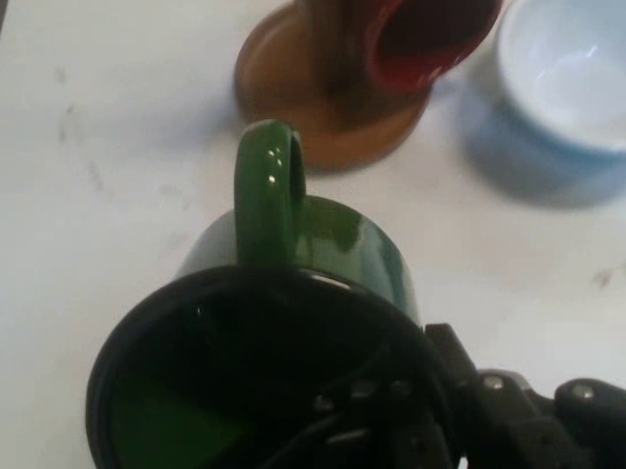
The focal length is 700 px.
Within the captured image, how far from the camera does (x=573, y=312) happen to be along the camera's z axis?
44.6 cm

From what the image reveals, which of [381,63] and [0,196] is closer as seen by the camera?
[381,63]

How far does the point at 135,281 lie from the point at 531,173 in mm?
285

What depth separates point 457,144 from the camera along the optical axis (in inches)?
19.68

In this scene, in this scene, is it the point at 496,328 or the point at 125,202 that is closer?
the point at 496,328

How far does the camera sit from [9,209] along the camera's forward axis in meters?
0.523

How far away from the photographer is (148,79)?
0.553m

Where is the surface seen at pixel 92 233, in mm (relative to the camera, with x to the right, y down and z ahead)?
(-161, -1, 509)

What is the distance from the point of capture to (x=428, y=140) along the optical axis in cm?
50.3

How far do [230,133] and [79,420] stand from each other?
23.0 cm

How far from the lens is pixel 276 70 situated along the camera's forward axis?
0.524 metres

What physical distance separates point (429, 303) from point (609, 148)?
14.3 centimetres

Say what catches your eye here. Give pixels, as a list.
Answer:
- green mug (271, 317)

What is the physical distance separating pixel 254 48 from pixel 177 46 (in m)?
0.070

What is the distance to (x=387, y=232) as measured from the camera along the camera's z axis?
48.0 centimetres

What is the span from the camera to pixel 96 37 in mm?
573

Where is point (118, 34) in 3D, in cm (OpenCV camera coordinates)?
(-15.7, -16.3, 57.2)

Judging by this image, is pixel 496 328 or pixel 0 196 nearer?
pixel 496 328
